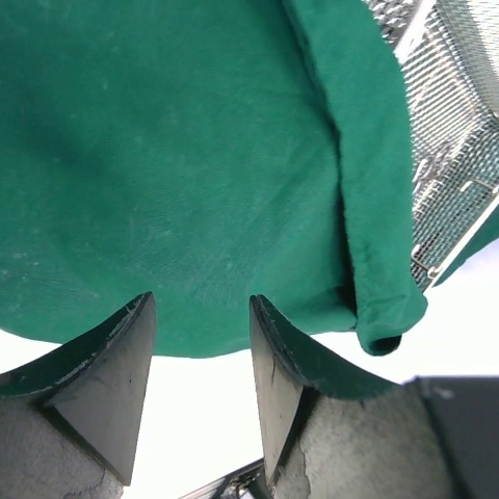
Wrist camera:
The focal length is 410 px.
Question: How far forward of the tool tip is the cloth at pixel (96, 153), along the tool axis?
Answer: 6.5 cm

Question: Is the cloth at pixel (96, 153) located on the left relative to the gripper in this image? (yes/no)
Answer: Yes

